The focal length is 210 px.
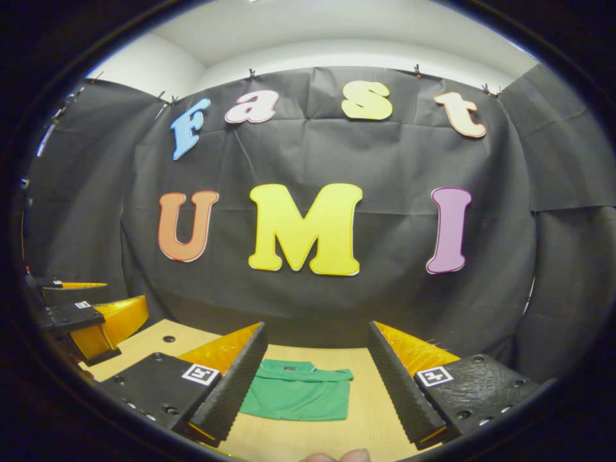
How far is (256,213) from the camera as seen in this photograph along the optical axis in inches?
25.66

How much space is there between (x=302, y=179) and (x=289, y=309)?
1.562 feet

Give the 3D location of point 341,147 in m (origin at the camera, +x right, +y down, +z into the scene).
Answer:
(0.112, -0.334, 0.659)

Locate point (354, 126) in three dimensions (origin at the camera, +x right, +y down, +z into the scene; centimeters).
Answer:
(16.8, -44.9, 66.4)

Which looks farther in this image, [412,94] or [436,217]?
[412,94]

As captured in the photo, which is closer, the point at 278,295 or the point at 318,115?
the point at 278,295

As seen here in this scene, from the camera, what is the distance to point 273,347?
2.127 feet

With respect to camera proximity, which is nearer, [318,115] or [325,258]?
[325,258]

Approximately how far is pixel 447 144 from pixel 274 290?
2.911 feet

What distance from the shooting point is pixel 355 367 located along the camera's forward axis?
0.527m

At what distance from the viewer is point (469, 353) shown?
1.521 ft

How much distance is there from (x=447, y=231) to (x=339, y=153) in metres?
0.466

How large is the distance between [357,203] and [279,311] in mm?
466

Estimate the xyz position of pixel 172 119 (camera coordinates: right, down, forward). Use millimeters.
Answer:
(-771, -714, 794)

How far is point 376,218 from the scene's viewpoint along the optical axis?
59.4cm

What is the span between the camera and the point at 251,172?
0.669 metres

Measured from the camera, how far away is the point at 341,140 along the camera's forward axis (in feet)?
2.179

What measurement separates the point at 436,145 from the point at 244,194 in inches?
29.01

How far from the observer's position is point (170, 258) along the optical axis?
67.6cm

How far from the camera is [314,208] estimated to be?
0.621 meters

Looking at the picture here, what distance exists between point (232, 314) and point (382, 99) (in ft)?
3.767
